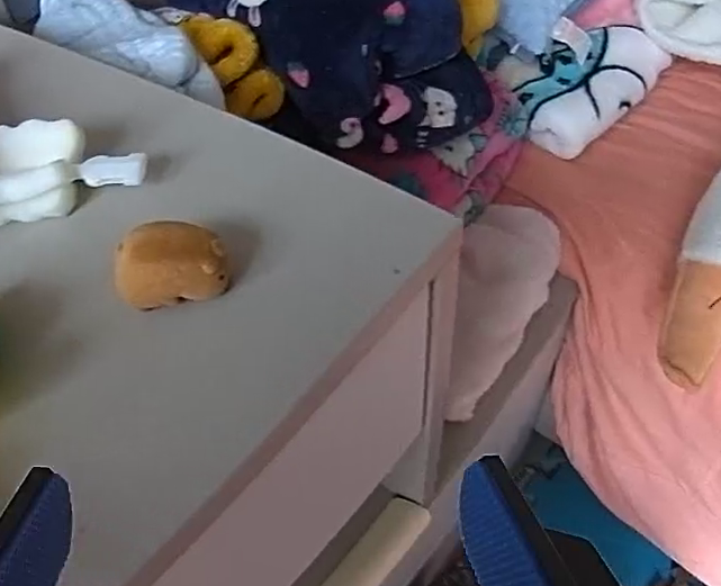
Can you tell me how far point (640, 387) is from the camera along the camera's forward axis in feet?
2.229

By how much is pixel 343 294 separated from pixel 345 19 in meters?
0.285

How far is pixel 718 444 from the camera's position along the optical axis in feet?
2.129

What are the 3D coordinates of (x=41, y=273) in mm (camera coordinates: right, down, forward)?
(-146, -9, 295)

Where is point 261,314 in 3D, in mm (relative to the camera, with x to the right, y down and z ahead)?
(-39, 9, 274)

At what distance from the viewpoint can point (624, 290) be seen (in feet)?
2.111

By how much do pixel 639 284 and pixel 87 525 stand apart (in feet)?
1.842

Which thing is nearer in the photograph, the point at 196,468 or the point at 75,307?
the point at 196,468

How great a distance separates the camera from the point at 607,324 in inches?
26.14

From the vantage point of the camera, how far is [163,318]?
27.5 centimetres

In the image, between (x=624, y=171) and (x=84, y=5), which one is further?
(x=624, y=171)

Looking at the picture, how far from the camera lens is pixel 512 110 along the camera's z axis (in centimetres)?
64.1

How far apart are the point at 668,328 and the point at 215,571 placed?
0.462m

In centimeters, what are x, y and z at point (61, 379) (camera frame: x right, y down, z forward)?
(-12.0, 3.5, 25.9)

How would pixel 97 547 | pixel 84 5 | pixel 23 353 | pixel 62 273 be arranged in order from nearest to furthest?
pixel 97 547, pixel 23 353, pixel 62 273, pixel 84 5

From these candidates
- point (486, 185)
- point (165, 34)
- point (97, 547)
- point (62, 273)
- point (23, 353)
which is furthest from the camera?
point (486, 185)

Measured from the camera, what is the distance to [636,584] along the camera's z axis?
869 millimetres

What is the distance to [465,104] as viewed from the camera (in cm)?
55.8

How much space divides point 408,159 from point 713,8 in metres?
0.520

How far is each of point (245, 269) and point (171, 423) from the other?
0.075 meters

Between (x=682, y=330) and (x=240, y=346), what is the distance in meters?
0.444

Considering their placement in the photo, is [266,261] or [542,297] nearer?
[266,261]

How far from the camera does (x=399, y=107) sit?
52.3 cm
